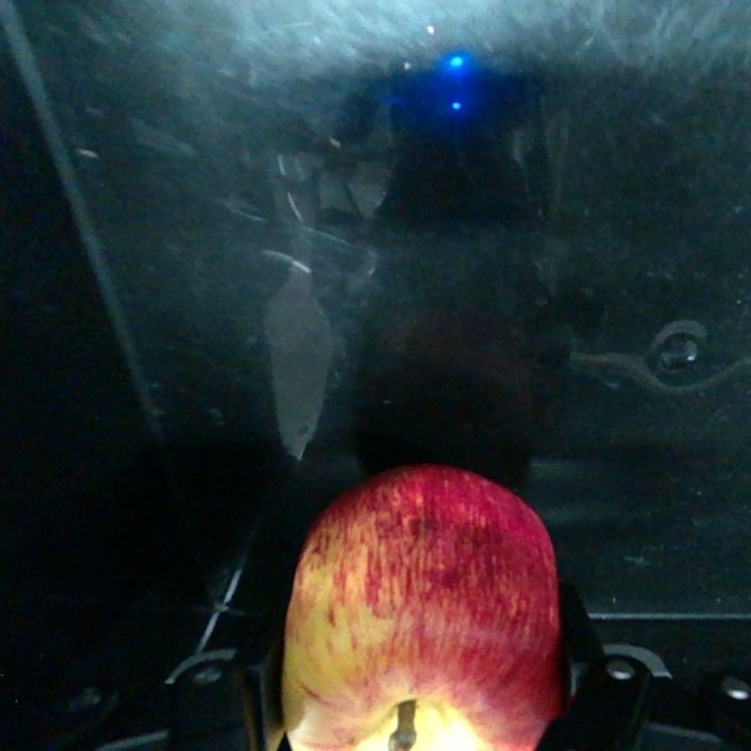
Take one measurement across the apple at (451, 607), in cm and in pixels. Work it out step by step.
Actual size: about 5.7 cm
Opposite edges: (288, 607), (559, 607)
Size in pixels = 559 - 288 = 271 px
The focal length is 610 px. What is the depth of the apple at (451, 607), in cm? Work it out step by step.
Depth = focal length * actual size / size in pixels = 610 * 5.7 / 271 = 12.8 cm
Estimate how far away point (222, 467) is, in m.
0.184
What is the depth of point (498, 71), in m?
0.127
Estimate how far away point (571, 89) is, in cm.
12.9
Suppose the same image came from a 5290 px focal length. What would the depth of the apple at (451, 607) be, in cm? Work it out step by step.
Depth = focal length * actual size / size in pixels = 5290 * 5.7 / 271 = 111.3 cm
